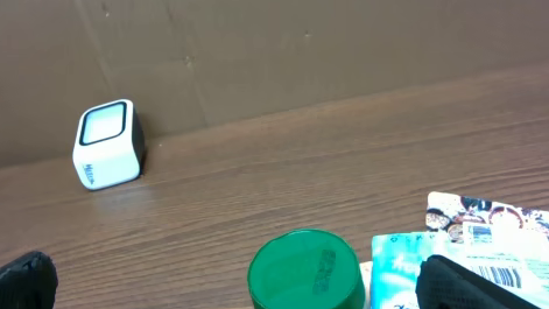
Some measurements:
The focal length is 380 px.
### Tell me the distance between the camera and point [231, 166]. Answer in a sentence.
Point [231, 166] sits about 51.6 centimetres away.

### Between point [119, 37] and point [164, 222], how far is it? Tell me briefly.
Best guess: 32.6 centimetres.

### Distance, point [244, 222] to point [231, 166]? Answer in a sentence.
I'd say 12.6 centimetres.

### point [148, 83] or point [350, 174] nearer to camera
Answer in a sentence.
That would be point [350, 174].

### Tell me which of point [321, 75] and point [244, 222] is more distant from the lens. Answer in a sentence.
Point [321, 75] is the more distant one.

